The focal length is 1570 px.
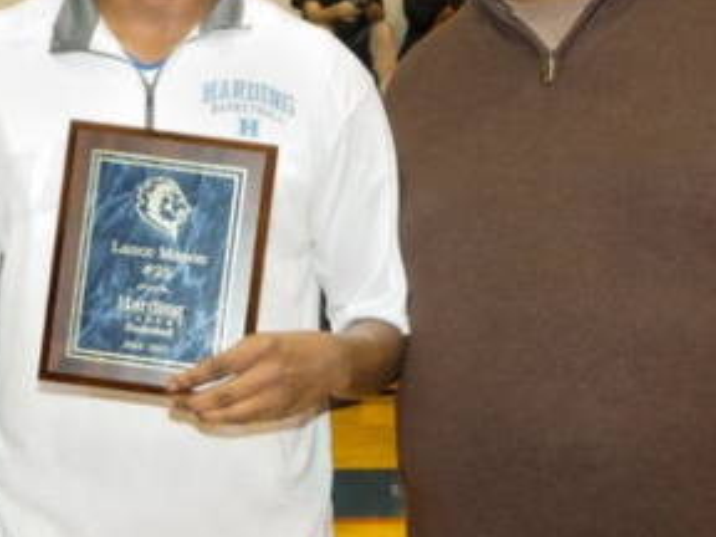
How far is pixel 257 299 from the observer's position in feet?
6.95

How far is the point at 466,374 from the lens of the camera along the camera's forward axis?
234cm

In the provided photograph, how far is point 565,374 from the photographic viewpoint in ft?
7.54

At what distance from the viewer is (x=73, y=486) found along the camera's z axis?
2.13 m

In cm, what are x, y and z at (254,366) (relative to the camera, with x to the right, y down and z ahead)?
(-13, 13, 201)

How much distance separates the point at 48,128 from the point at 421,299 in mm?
621

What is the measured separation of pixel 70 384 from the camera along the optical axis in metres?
2.10

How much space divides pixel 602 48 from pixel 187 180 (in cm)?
68

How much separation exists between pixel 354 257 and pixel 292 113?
24 cm

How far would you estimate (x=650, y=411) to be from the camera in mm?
2286

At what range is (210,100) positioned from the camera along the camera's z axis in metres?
2.18

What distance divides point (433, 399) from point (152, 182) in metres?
0.58

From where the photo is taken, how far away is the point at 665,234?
228cm

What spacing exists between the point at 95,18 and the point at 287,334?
1.75ft

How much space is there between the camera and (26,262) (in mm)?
2128

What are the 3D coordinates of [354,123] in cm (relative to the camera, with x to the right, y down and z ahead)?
(-1, -21, 226)

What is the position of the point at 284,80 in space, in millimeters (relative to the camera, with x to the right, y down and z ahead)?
(-104, -266, 2210)

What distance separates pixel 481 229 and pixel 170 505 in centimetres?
61
